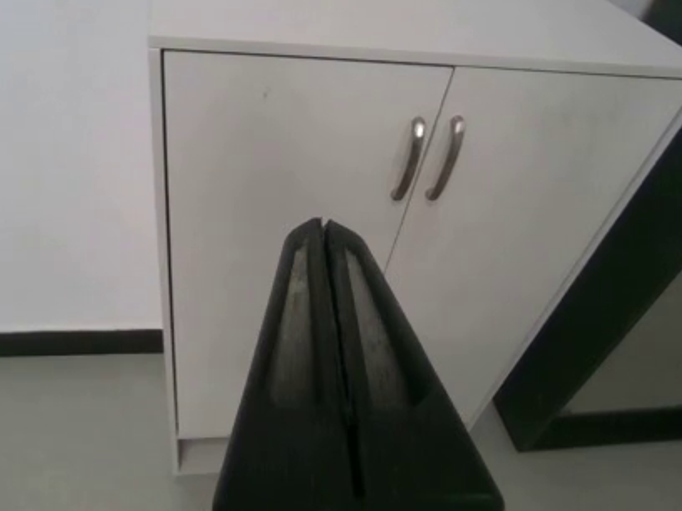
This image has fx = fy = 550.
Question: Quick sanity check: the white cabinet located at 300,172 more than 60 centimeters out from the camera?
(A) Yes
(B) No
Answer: B

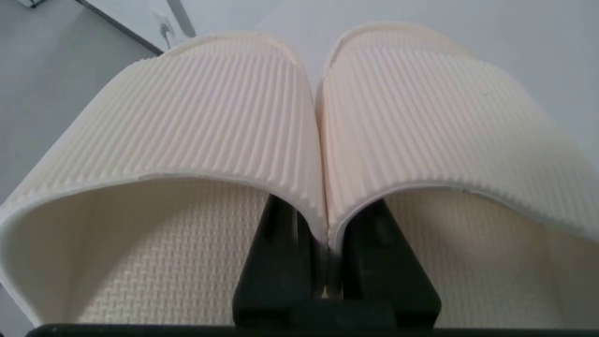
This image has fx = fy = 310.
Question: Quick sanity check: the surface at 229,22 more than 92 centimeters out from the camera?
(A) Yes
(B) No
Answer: B

